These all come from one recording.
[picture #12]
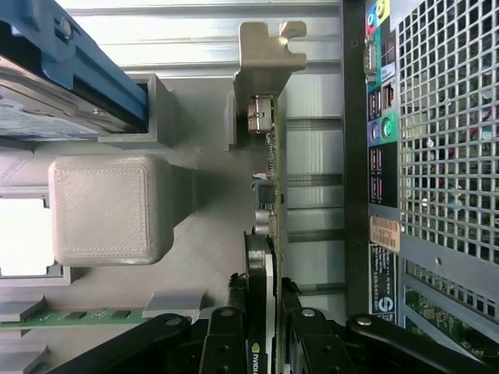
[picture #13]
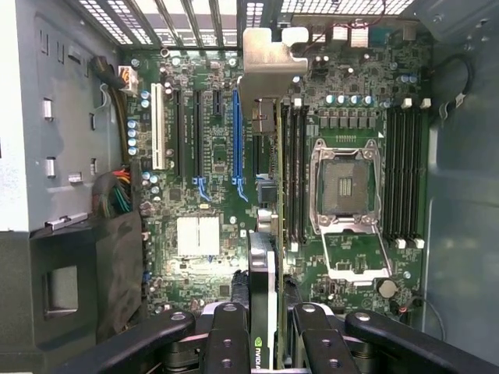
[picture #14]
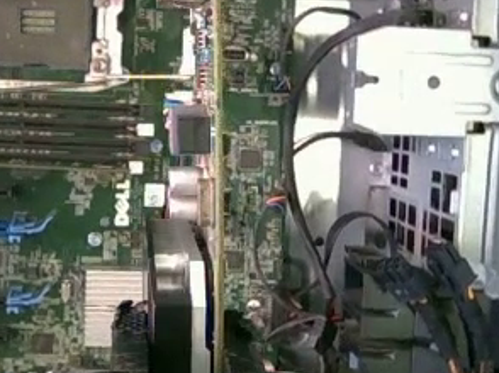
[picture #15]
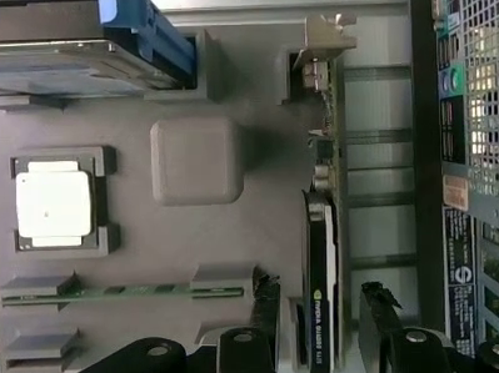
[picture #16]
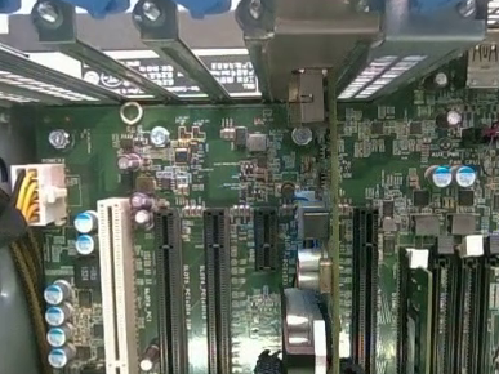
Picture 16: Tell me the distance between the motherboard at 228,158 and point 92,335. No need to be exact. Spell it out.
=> ninety-six millimetres
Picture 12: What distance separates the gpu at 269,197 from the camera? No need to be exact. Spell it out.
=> one hundred forty-eight millimetres
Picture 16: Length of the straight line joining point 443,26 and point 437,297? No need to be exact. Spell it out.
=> one hundred forty millimetres
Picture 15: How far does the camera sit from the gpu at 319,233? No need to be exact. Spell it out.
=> two hundred twenty-seven millimetres
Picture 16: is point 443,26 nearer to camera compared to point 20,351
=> yes
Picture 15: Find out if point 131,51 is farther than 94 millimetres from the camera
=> yes
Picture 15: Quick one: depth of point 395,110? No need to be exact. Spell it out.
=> two hundred ninety-nine millimetres
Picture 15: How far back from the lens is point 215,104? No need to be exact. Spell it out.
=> two hundred ninety-nine millimetres
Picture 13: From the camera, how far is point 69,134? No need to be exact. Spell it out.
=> two hundred twenty-seven millimetres
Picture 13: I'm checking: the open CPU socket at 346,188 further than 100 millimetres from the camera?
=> yes
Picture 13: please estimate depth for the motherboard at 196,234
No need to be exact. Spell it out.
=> three hundred twenty-seven millimetres
